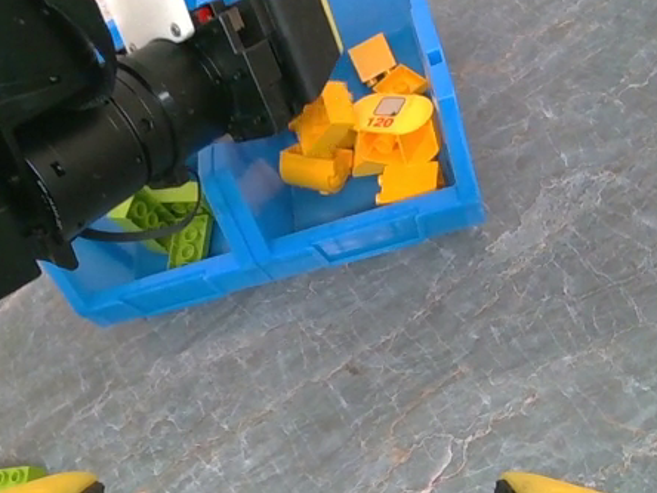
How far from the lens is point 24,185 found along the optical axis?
0.216 meters

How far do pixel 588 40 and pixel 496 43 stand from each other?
0.067 m

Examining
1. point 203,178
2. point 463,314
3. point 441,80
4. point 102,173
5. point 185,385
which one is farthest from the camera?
point 185,385

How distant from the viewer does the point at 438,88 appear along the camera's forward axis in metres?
0.336

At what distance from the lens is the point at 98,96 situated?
226 millimetres

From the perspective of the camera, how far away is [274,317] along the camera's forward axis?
434 millimetres

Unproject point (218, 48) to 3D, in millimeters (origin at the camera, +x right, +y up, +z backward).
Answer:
(-52, 92, -272)

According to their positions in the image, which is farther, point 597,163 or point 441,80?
point 597,163

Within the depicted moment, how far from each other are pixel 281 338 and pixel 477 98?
0.240m

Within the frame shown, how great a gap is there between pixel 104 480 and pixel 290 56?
0.334m

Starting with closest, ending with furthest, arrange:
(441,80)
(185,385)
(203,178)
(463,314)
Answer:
1. (441,80)
2. (203,178)
3. (463,314)
4. (185,385)

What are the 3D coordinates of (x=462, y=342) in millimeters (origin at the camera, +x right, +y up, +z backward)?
(87, -63, -379)

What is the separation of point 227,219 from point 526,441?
0.228m

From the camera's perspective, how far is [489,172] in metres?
0.431

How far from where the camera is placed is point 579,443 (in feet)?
1.086

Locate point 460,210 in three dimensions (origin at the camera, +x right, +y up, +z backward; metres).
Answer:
(0.082, 0.022, -0.369)

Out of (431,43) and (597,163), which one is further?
(597,163)

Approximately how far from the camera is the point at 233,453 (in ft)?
1.293

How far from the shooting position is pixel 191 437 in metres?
0.410

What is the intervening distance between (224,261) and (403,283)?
127 mm

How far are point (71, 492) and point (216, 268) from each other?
0.328m

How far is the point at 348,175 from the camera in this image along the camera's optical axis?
0.464 metres
